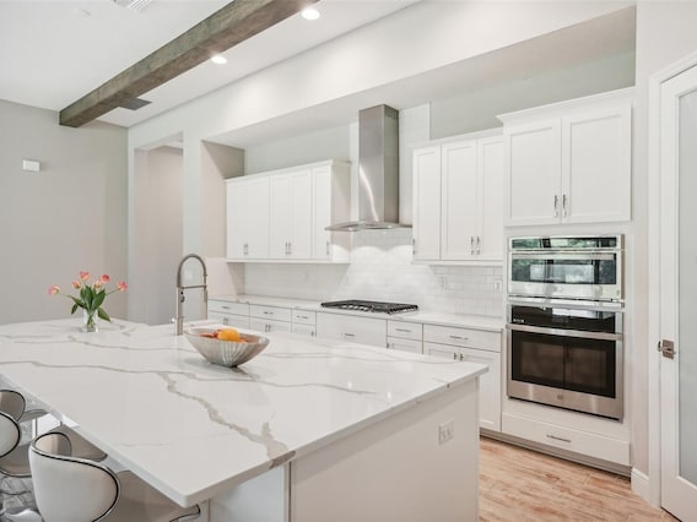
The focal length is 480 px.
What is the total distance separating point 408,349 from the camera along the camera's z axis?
3944mm

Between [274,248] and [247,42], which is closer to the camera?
[247,42]

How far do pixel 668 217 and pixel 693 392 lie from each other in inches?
36.3

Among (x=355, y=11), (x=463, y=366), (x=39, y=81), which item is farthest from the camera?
(x=39, y=81)

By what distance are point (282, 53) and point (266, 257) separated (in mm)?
2252

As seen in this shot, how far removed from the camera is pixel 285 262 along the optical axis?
5.57 m

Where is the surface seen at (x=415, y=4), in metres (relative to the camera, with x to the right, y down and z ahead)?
(0.52, -2.01, 3.72)

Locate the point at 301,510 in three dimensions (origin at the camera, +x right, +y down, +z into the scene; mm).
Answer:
(-127, 669, 1277)

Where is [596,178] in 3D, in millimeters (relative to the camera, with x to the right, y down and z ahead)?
(1580, -527, 3041)

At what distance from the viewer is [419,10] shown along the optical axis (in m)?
3.71

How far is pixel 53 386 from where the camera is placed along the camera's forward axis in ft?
5.73

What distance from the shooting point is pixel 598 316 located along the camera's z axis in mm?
3034

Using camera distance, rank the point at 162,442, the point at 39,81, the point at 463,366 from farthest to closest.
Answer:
the point at 39,81, the point at 463,366, the point at 162,442

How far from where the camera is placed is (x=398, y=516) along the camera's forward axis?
159 cm

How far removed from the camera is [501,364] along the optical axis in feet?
11.3

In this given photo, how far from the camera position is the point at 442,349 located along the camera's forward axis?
3723 millimetres

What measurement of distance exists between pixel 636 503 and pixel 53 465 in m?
2.90

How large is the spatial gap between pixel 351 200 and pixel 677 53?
316 centimetres

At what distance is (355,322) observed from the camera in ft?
14.2

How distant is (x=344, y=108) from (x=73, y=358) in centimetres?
334

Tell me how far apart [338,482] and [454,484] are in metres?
0.72

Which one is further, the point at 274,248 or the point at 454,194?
the point at 274,248

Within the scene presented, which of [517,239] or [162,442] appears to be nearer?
[162,442]
